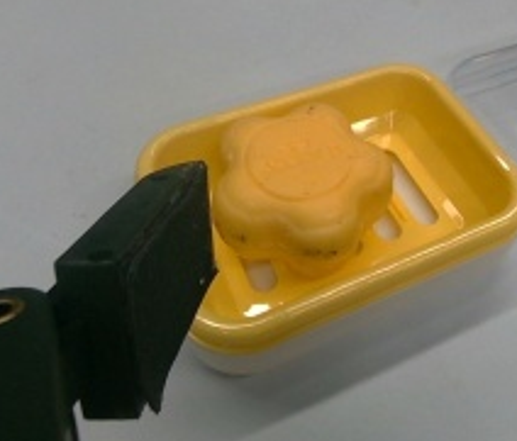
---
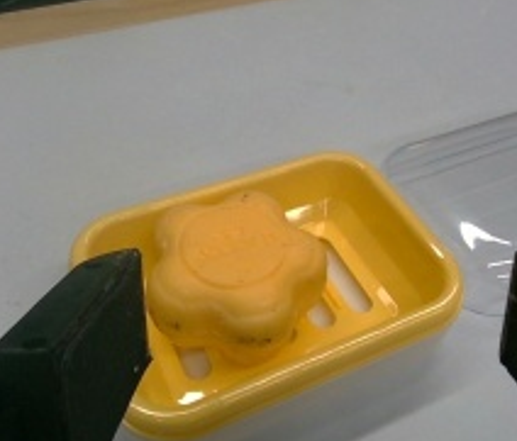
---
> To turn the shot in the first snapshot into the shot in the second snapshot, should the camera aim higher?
Yes.
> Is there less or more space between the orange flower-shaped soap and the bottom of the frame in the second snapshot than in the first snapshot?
Less.
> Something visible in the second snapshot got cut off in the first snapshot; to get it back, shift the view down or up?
Up.
